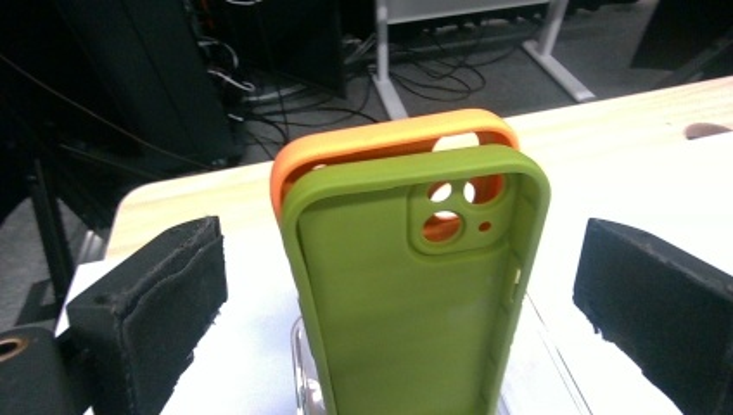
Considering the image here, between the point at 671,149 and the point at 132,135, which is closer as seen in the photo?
the point at 671,149

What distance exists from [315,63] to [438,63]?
0.658 meters

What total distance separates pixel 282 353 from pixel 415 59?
174.3 centimetres

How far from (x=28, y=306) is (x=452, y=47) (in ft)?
6.149

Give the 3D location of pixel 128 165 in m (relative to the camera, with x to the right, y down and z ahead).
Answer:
(-0.740, -0.133, 1.160)

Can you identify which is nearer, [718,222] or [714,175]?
[718,222]

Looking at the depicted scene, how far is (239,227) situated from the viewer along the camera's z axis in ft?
1.016

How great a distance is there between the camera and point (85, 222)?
106.5 cm

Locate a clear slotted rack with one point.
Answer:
(541,344)

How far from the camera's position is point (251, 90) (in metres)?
1.448

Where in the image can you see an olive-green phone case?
(415, 293)

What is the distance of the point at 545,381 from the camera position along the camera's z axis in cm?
20.3

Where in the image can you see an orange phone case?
[389, 137]

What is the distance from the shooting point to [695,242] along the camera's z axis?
0.254 m

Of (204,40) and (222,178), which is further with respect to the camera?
(204,40)

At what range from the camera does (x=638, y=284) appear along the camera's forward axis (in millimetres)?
74

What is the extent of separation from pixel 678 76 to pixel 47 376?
1677mm

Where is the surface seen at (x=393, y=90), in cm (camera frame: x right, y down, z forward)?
(11.0, -48.6, 155.7)

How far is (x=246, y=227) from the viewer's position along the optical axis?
30.8 cm

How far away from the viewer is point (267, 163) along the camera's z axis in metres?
0.362
